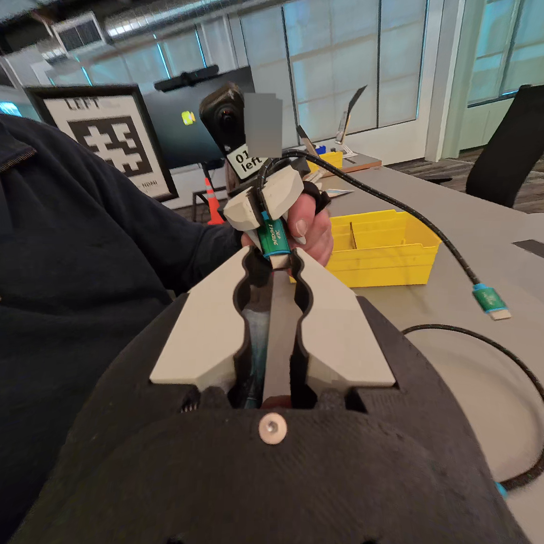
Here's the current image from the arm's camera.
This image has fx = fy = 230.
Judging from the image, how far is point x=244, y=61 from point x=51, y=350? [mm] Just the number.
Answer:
5438
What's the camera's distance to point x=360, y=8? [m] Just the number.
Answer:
3.725
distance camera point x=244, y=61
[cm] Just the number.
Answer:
407.3
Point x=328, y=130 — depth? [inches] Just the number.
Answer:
181.5
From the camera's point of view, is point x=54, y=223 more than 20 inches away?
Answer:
nope
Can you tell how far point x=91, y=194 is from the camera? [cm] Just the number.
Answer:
32.9
